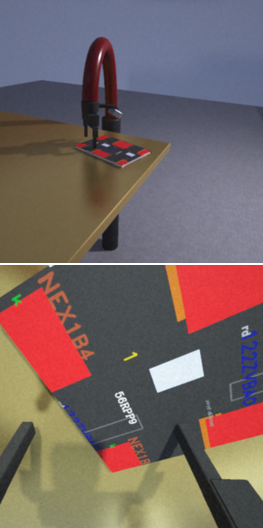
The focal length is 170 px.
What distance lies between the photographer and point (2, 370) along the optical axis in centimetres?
9.8

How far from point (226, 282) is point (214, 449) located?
0.132m

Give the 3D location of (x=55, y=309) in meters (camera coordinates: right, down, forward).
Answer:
(-0.039, -0.043, 0.077)

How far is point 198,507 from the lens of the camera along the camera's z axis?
22.6 cm

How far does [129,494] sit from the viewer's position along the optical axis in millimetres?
197

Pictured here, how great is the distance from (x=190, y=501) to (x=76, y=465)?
14.8 cm

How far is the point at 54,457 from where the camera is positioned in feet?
0.492

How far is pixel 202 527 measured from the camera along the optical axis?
0.863 feet

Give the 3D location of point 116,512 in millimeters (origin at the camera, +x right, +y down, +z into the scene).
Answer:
(-23, 154, 220)

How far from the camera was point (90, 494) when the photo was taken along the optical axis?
0.192m

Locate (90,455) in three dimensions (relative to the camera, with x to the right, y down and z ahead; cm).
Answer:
(-4.1, 5.6, 15.3)

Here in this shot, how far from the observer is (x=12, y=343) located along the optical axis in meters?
0.090

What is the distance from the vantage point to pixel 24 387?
0.107 m

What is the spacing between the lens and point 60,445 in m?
0.142
